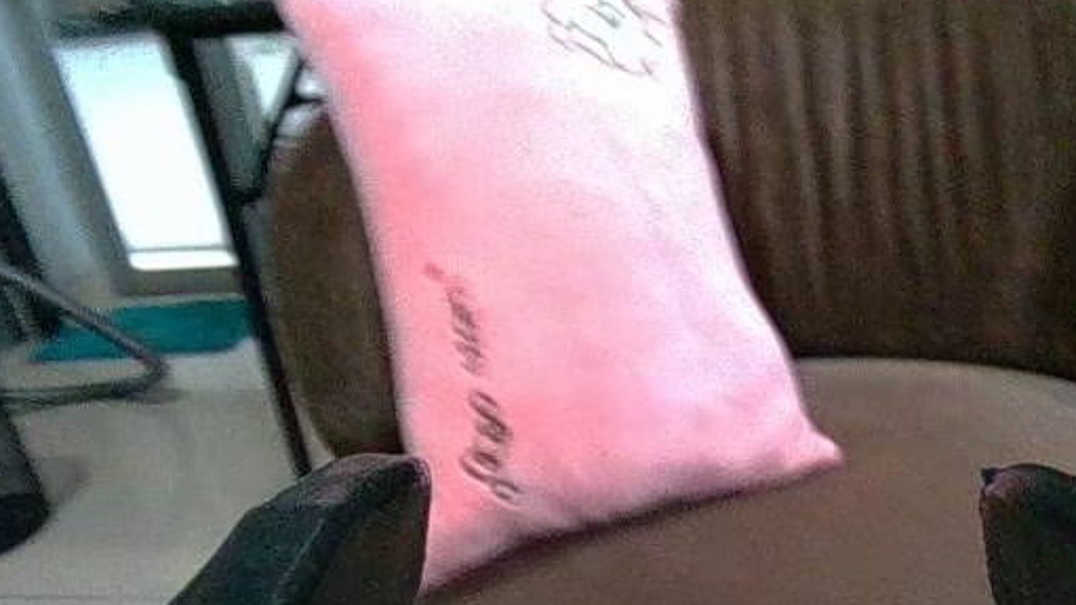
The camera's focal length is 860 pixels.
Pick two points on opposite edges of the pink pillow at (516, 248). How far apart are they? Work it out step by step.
True span ≈ 22.1 cm
Edges: (380, 283), (719, 198)
Span in pixels = √((719 − 380)² + (283 − 198)²) = 349 px
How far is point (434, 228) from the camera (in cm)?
49.3
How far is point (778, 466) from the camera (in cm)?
52.0
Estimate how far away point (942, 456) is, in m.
0.559
